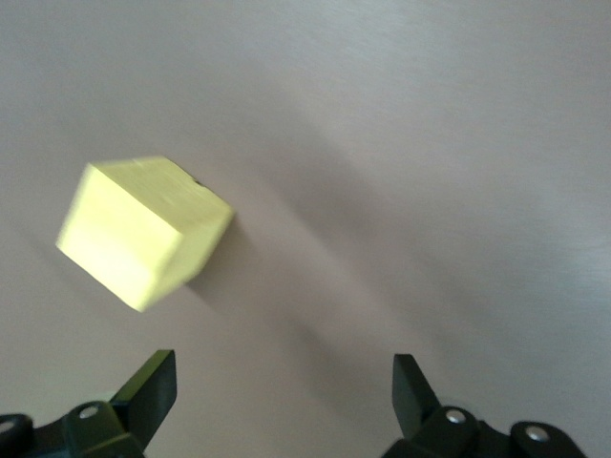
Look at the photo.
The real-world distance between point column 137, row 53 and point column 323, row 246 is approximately 7 in.
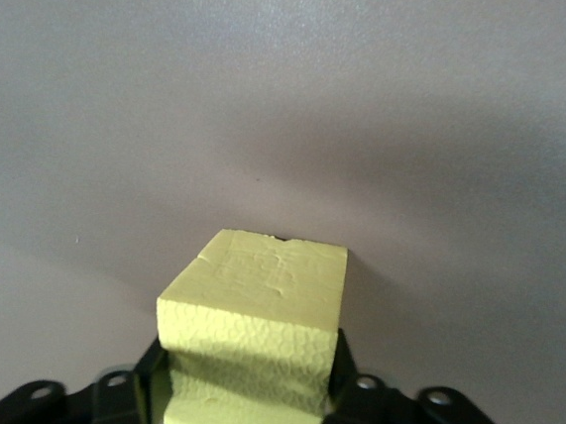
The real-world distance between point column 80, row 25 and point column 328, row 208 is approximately 5 in.
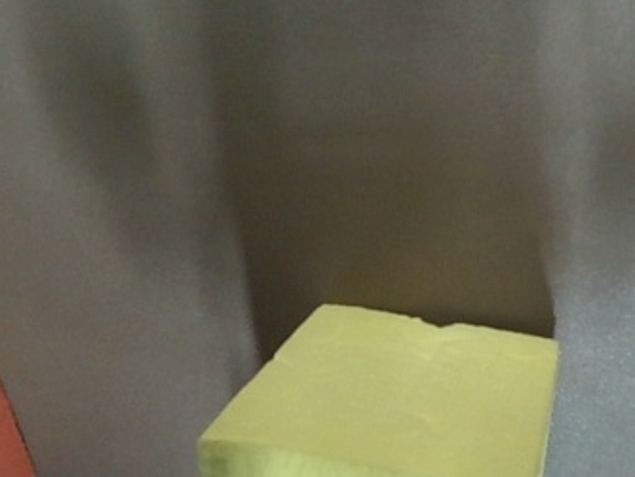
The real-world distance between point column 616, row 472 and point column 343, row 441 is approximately 4 in.
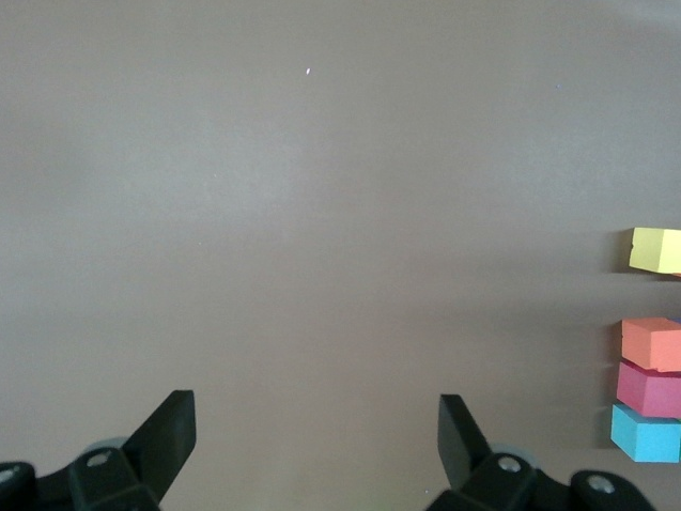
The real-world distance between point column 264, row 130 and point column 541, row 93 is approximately 16 in.
